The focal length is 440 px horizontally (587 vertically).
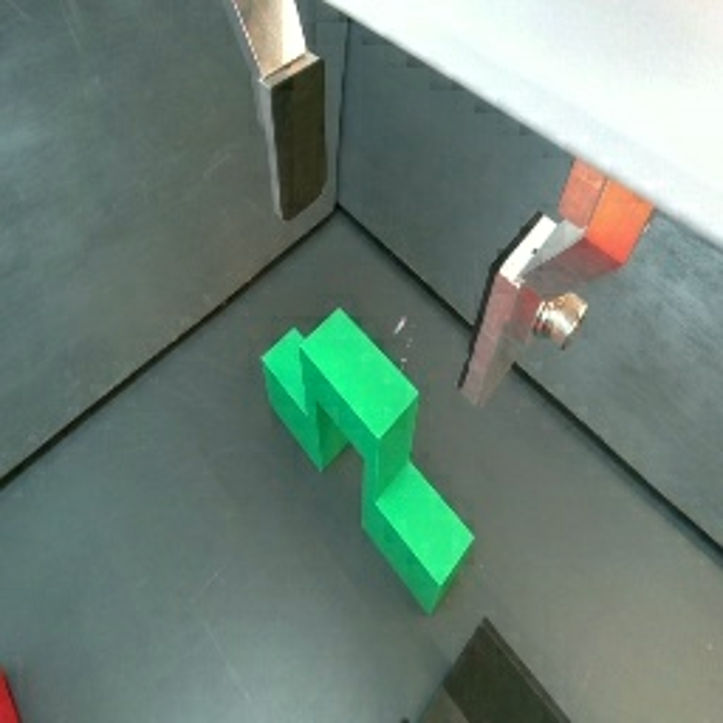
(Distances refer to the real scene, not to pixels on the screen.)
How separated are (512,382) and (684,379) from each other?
0.11 m

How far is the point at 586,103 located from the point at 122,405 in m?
0.35

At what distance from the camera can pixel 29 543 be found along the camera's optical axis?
289mm

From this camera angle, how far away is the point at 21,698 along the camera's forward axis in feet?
0.82

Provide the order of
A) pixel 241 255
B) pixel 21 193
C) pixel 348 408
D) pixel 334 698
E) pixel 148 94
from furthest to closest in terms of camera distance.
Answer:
1. pixel 241 255
2. pixel 148 94
3. pixel 21 193
4. pixel 334 698
5. pixel 348 408

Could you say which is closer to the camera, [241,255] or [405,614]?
[405,614]

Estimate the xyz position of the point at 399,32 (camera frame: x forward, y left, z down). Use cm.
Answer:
(7.7, -0.8, -4.4)

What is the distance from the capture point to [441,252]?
1.246 ft

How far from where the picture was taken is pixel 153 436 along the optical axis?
1.074ft

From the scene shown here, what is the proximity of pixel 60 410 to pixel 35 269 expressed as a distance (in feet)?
0.25

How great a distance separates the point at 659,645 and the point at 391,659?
16.2 cm

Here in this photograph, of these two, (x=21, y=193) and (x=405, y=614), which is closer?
(x=405, y=614)

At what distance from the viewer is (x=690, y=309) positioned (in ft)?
0.95

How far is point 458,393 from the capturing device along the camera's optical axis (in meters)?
0.35

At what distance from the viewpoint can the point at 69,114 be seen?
312 mm

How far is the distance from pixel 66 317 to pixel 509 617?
0.34 m

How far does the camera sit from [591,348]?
12.69 inches

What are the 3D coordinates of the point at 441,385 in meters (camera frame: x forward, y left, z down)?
(0.350, -0.070, 0.012)

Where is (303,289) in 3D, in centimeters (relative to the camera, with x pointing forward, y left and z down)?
(39.7, 4.4, -5.1)

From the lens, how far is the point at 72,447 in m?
0.32

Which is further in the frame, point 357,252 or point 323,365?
point 357,252

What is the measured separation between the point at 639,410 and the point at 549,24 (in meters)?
0.30

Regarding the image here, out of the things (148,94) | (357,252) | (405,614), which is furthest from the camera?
(357,252)
